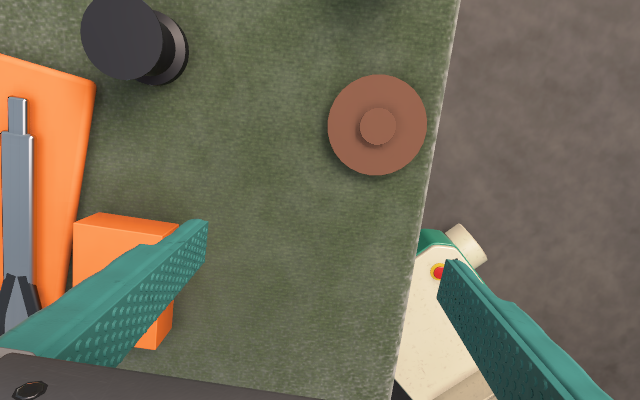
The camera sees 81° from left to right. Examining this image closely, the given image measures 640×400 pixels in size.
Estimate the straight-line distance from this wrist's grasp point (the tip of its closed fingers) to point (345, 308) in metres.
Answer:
0.249

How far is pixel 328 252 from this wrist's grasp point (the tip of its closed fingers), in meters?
0.217

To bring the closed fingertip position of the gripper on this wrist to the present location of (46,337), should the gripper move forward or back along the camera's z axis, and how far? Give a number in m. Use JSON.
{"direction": "back", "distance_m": 0.114}

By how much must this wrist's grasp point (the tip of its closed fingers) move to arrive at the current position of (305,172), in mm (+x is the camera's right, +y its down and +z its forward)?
(-18, -62, 196)

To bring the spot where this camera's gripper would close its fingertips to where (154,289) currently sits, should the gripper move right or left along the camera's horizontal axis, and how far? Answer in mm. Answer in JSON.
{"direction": "left", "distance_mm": 64}

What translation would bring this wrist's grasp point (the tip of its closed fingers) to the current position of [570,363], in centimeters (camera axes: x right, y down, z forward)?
(7.7, 1.9, -8.7)

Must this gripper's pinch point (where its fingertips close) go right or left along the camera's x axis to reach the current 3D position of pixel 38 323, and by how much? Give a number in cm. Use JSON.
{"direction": "left", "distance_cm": 7.5}

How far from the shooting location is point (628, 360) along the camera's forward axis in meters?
1.261

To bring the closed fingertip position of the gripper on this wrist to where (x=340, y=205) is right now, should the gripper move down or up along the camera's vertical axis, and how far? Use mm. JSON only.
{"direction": "up", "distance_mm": 27}

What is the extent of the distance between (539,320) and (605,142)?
592 millimetres

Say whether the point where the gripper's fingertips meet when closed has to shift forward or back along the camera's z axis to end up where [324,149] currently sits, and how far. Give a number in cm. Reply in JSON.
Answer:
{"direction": "forward", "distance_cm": 19.1}

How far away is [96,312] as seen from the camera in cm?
10.7

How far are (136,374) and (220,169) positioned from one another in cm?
34.6

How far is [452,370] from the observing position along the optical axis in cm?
103.6

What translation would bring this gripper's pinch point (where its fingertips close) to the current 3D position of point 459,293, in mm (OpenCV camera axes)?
(64, 11, -28)

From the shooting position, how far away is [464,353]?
1.024 metres

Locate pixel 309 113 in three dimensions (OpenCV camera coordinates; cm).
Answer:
(-1.1, -8.9, 38.9)

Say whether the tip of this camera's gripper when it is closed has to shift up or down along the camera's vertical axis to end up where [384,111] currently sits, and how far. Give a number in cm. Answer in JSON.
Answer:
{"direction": "up", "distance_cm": 12.0}

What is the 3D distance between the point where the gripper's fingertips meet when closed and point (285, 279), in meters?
0.234

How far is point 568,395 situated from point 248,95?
355 millimetres
